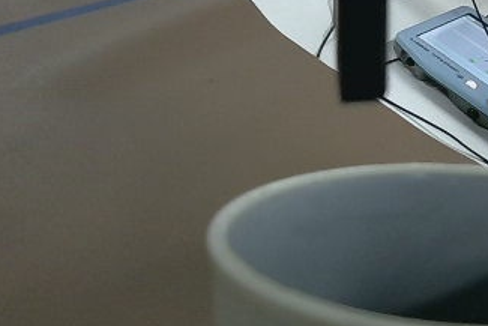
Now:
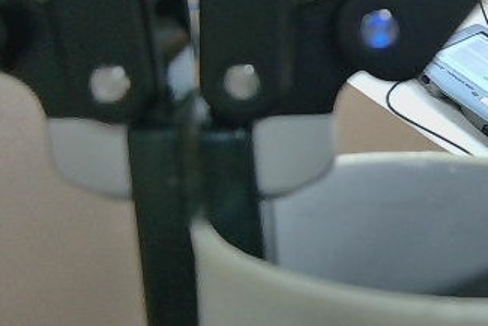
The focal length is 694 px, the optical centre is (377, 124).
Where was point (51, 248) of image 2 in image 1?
[8, 234]
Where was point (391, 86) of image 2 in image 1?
hidden
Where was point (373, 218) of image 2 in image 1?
[290, 207]
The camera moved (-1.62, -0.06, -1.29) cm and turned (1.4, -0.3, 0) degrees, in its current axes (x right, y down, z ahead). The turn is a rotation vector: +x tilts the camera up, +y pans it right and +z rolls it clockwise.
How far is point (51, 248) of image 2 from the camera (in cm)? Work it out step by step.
Match in image 1: (8, 234)
Lens distortion: small
With the camera's turn undone = (8, 234) rotated by (-1.4, 0.3, 0) degrees = (11, 251)
Parallax in x = 11 - 51 = -40 px
Pixels from centre = 11 - 377 = -366 px
Depth = (focal length * move right - pixels from centre * move ahead) / parallax = (694 * (-1.62) - (-366) * (-1.29)) / (-40) = (-1124.28 - 472.14) / (-40) = -1596.42 / (-40) = 39.9 cm
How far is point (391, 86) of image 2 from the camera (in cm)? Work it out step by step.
Match in image 1: hidden, so can't triangulate
Depth by eye ≈ 89.5 cm
